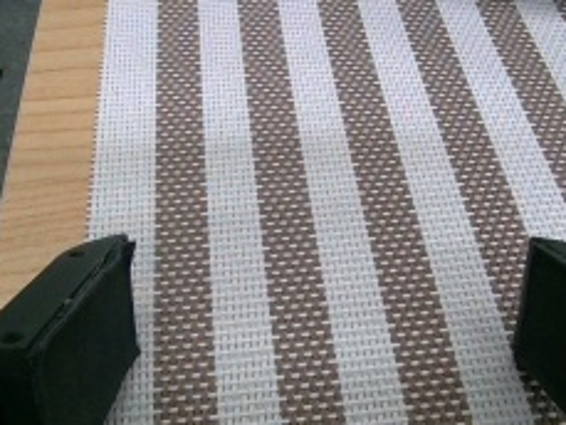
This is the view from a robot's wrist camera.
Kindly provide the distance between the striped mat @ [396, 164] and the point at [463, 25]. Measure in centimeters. 5.3
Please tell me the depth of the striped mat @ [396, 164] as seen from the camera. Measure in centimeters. 12.5
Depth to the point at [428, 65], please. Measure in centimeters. 14.3
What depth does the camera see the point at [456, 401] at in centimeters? 9.6
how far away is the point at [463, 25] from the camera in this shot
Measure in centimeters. 15.1
